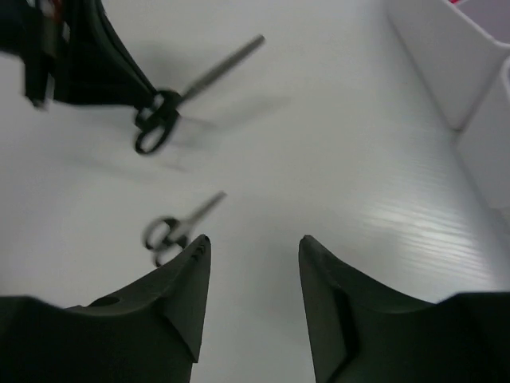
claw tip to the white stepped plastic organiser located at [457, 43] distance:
17.0 cm
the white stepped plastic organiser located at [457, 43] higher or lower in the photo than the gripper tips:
higher
